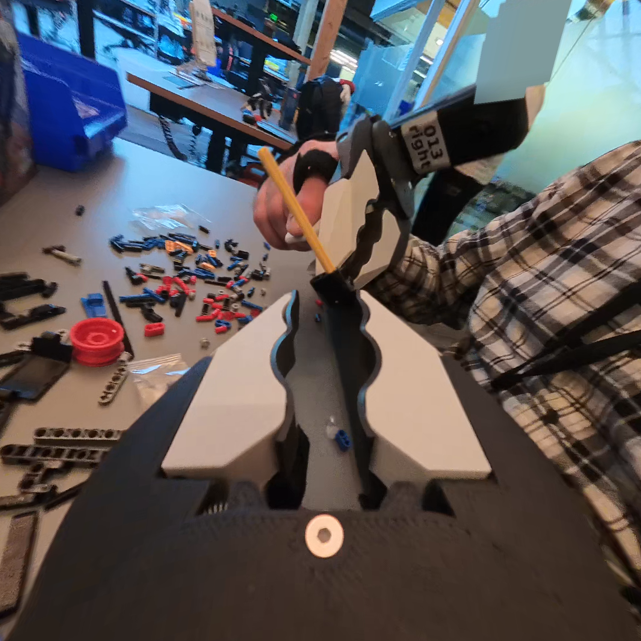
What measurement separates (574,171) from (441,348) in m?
0.251

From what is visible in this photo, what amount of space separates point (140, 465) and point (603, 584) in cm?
8.5

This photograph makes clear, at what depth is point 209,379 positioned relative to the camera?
8.5 cm

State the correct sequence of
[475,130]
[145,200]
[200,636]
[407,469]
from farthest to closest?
[145,200] → [475,130] → [407,469] → [200,636]

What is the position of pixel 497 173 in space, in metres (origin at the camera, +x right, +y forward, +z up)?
(2.134, 3.614, 1.743)

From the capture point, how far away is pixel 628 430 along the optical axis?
0.649 ft

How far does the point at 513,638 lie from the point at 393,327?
7.8 cm

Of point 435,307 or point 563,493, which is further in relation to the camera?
point 435,307

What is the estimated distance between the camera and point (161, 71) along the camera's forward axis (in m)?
1.620

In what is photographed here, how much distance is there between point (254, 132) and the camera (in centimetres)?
143.3

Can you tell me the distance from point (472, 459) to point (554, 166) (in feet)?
13.763

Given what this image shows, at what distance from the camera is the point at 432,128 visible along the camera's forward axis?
216mm

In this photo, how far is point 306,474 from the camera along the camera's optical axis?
8.35 inches

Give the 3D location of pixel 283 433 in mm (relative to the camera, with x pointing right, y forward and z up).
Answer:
(-8, 71, -27)

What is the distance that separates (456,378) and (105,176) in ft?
1.748

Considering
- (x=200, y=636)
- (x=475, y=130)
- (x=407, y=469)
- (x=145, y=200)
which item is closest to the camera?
(x=200, y=636)

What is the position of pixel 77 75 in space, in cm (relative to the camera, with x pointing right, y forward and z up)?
(-37.5, 48.9, 37.9)

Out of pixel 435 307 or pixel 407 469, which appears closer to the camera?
pixel 407 469

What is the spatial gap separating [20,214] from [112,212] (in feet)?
0.272

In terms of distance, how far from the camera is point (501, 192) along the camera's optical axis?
144.17 inches

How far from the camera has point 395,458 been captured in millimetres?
65

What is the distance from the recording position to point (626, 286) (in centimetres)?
23.6
